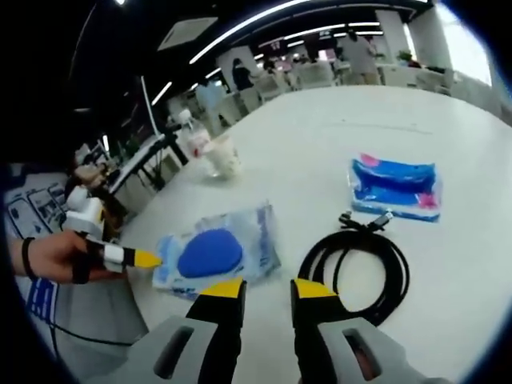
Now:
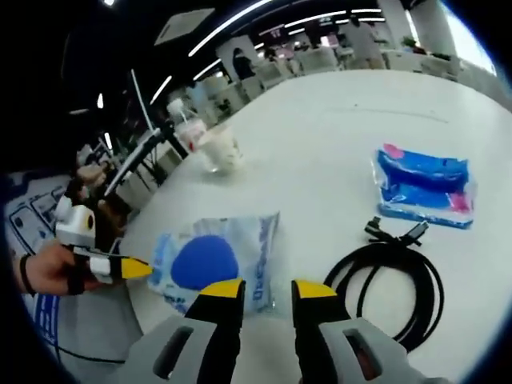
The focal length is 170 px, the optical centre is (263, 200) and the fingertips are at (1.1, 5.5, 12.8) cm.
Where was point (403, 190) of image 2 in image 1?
[374, 191]
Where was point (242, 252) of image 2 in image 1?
[244, 237]
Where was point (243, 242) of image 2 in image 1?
[244, 230]
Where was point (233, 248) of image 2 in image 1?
[236, 236]
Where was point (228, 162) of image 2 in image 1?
[229, 168]
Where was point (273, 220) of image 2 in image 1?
[267, 209]
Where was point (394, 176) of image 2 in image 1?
[366, 180]
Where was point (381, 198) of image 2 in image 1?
[353, 197]
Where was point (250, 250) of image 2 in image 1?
[252, 233]
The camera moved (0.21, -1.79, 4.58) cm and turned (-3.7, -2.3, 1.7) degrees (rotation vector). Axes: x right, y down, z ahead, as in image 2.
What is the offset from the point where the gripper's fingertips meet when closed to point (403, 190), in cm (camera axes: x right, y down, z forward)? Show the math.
Match in image 1: (374, 191)
Lens distortion: too large to triangulate
Depth ≈ 13.7 cm
Right of the camera ≈ 15.1 cm
Down from the camera ≈ -1.0 cm
From the fingertips = (right, down, depth) − fingertips = (15.1, -1.0, 13.7) − (1.1, 5.5, 12.8) = (14.0, -6.5, 0.9) cm
Between the fingers? no
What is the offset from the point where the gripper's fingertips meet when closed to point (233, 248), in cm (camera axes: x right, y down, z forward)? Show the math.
Match in image 1: (236, 236)
Lens distortion: small
Without the rotation = (236, 236) rotated by (3.7, 2.3, -1.7) degrees = (244, 225)
Parallax in y = 225 − 248 = -23 px
Pixels from centre = 225 − 200 = 25 px
Depth = (focal length × move down − pixels from centre × move ahead) / parallax = (170 × (-1.79) − 25 × 4.58) / (-23) = (-304.3 − 114.5) / (-23) = -418.8 / (-23) = 18.2 cm
Right of the camera ≈ -3.4 cm
Down from the camera ≈ 5.4 cm
From the fingertips = (right, down, depth) − fingertips = (-3.4, 5.4, 18.2) − (1.1, 5.5, 12.8) = (-4.5, -0.1, 5.4) cm
Between the fingers? no
